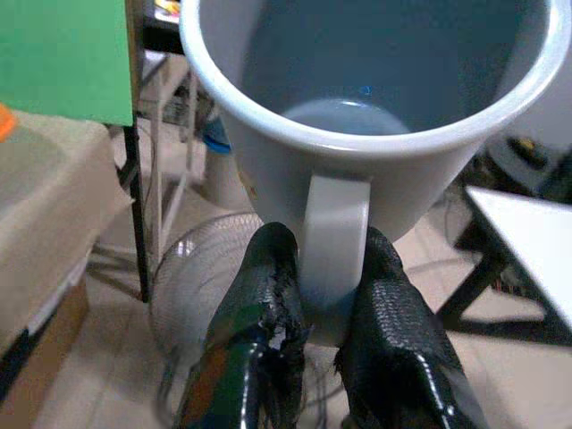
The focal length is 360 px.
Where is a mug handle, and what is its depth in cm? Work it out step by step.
Position in the image: (334, 230)
Endpoints: (320, 343), (341, 179)
Span in the image = √((341 - 320)² + (343 - 179)²) = 165 px
True span ≈ 3.2 cm
Distance = focal length · true span / span in the image = 360 · 3.2 / 165 = 7.0 cm
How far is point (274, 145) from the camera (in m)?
0.069
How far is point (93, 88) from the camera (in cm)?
39.6
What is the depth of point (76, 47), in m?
0.368
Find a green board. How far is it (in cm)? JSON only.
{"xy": [64, 55], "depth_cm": 37.2}
